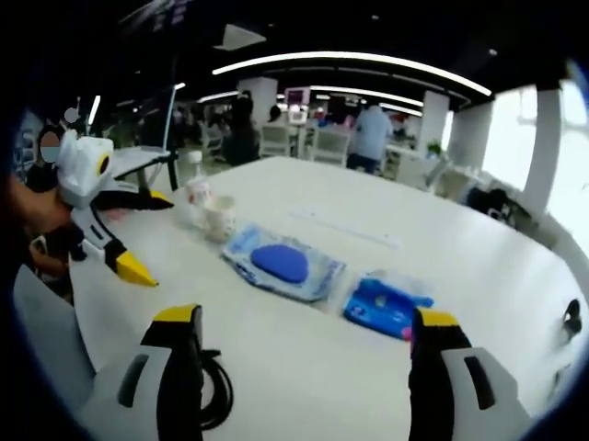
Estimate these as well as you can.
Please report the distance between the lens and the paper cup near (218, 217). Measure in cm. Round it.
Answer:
around 35cm
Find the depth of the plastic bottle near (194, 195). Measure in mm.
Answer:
around 375mm
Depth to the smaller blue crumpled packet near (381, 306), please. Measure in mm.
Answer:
around 263mm
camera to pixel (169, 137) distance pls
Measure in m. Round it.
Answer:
around 0.51m
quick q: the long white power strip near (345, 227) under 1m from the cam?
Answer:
yep
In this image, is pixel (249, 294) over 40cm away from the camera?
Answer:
nope
